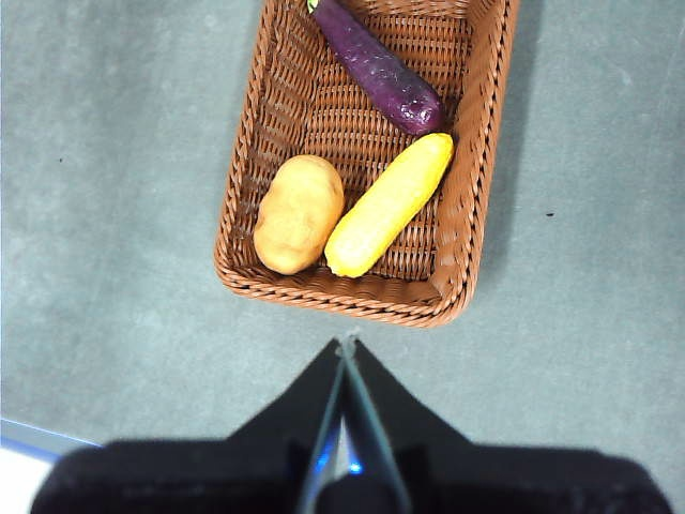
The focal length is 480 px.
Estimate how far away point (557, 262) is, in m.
0.370
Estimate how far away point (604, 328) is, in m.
0.357
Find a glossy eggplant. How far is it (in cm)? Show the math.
Position in the image: (377, 66)
Endpoints: (360, 86), (392, 51)
Apparent size = sqrt((392 - 360)^2 + (86 - 51)^2) = 47 px
Actual size ≈ 3.5 cm
Depth = focal length * actual size / apparent size = 480 * 3.5 / 47 = 35.7 cm
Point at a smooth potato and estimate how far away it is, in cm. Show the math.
Position in the image: (299, 213)
Endpoints: (269, 269), (325, 161)
Apparent size = sqrt((325 - 269)^2 + (269 - 161)^2) = 122 px
Actual size ≈ 9.1 cm
Depth = focal length * actual size / apparent size = 480 * 9.1 / 122 = 35.8 cm
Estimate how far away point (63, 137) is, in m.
0.484
